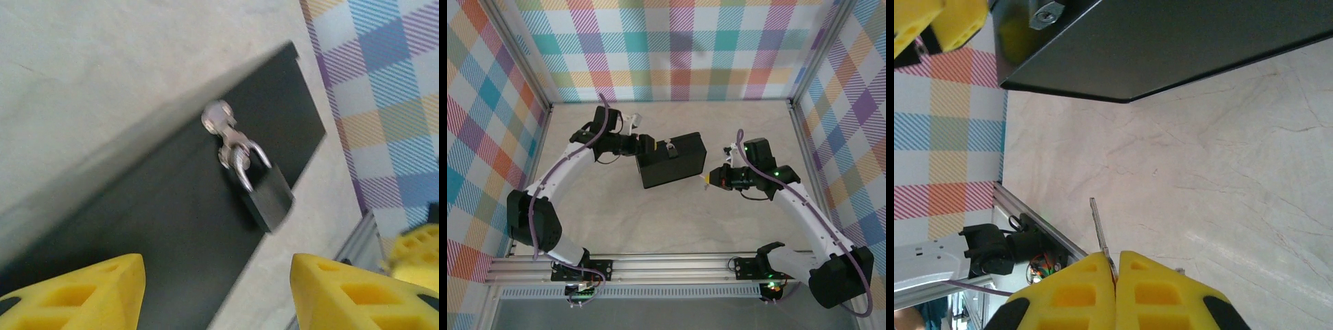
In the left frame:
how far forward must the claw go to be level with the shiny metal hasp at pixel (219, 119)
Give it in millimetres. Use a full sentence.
Along the tool axis, the shiny metal hasp at pixel (219, 119) sits beyond the tool tip by 71mm.
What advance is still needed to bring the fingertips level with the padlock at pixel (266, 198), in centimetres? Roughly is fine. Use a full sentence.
To be level with the padlock at pixel (266, 198), the gripper must still advance 6cm.
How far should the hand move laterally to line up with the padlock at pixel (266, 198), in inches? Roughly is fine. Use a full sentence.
Lining my fingers up with the padlock at pixel (266, 198) takes a sideways move of 1in to the right.
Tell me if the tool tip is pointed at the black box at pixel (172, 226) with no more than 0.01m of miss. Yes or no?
no
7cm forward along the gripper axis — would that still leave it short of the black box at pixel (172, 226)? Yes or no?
no
